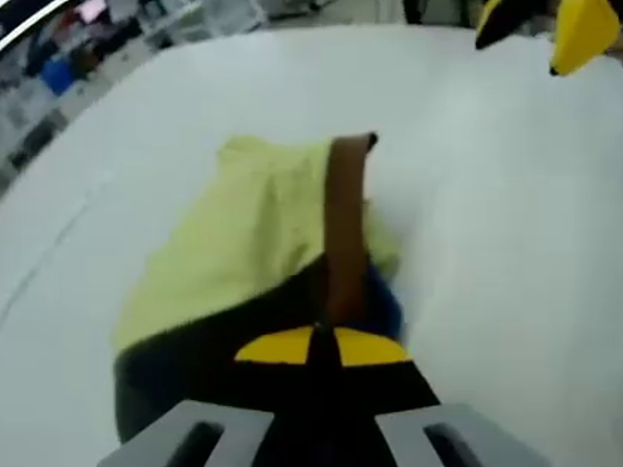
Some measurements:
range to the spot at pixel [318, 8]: 271.7 cm
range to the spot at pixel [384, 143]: 24.6 cm
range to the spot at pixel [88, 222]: 31.1 cm
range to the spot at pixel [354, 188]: 15.3 cm
